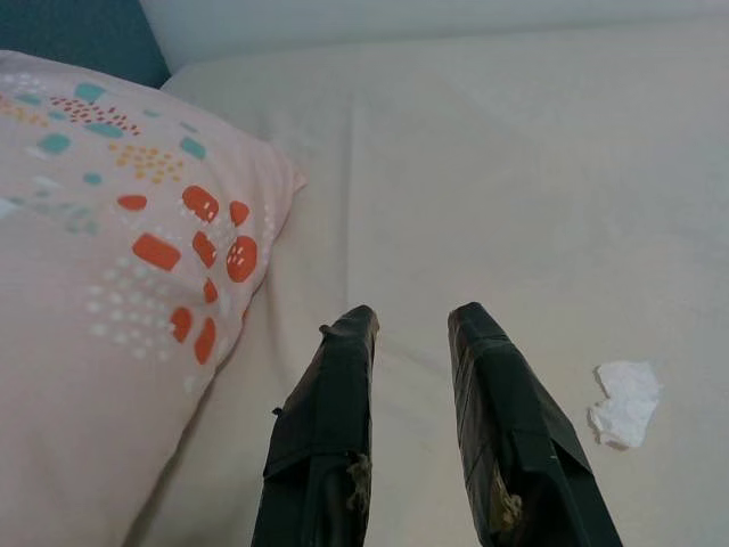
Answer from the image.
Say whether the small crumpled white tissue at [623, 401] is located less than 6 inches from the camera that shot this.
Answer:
nope
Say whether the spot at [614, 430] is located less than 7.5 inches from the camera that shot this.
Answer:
nope
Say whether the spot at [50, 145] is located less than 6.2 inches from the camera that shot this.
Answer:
nope
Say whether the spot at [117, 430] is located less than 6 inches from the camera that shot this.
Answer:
nope
